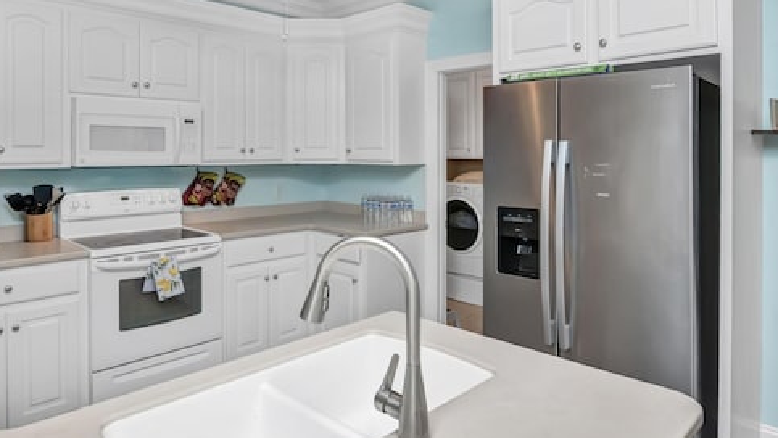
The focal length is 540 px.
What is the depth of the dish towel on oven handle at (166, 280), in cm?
282.4
